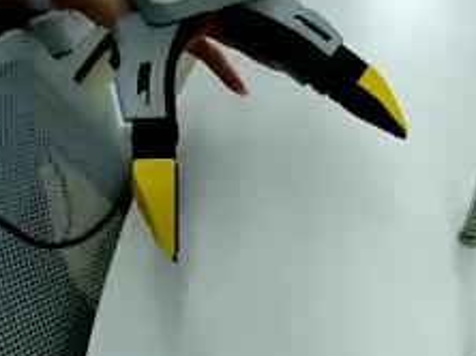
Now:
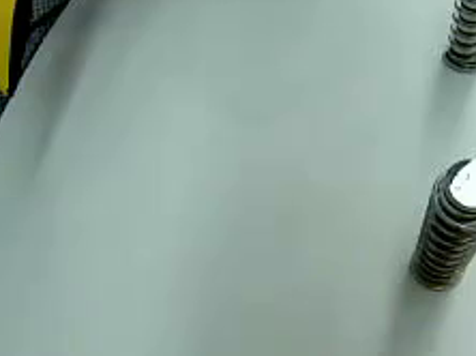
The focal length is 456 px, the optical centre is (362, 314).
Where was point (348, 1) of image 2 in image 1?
[384, 196]
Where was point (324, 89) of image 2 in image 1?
[387, 267]
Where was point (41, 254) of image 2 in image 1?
out of view
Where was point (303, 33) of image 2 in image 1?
[361, 224]
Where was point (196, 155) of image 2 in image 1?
[311, 317]
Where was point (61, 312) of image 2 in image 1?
out of view
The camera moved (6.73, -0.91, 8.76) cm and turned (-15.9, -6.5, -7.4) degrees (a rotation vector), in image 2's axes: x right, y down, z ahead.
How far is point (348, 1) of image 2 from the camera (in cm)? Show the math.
In image 1: (384, 196)
Lens distortion: too large to triangulate
Estimated depth ≈ 17.0 cm
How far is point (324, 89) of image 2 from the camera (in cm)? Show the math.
In image 1: (387, 267)
Lens distortion: too large to triangulate
Estimated depth ≈ 16.0 cm
